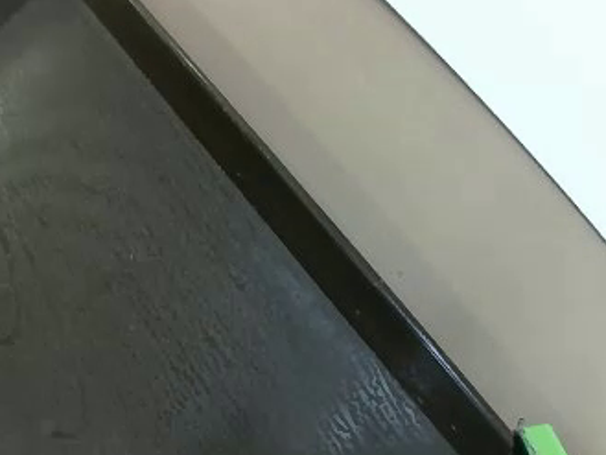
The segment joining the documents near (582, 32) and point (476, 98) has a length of 5.6 cm.
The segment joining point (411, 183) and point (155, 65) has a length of 11.6 cm.
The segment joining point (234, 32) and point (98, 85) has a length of 6.3 cm.
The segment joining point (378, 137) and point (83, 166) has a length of 12.2 cm.
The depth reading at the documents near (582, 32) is 24.8 cm.
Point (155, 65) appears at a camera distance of 26.8 cm.
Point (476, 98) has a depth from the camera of 25.1 cm.
